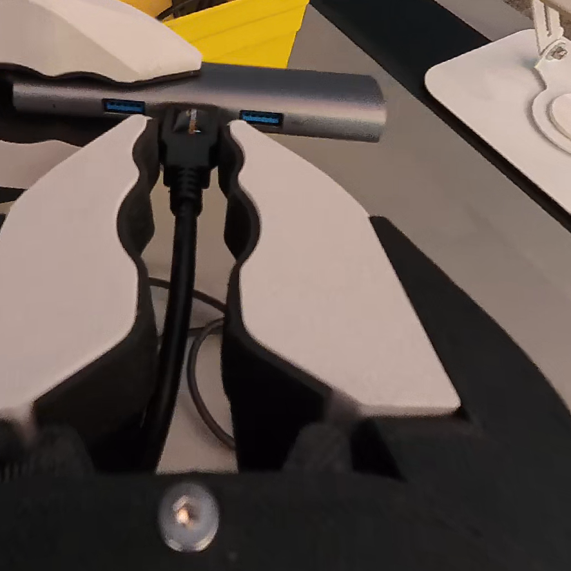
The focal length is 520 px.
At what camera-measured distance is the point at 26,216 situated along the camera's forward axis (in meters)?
0.089

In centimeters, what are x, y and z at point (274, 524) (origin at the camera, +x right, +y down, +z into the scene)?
(-0.2, 2.1, 5.8)

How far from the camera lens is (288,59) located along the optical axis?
1.407ft

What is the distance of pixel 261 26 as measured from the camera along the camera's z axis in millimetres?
369

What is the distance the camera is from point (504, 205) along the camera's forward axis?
410 mm

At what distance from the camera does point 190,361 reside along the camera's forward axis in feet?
1.025

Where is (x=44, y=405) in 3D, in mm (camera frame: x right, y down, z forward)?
(-30, 14, 66)

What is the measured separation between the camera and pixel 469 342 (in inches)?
3.20

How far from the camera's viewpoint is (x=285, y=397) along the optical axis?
0.075 meters

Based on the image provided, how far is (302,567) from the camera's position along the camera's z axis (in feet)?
0.183

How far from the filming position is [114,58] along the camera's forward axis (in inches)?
4.98

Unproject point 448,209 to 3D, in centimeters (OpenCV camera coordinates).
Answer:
(11.6, -6.2, 40.2)
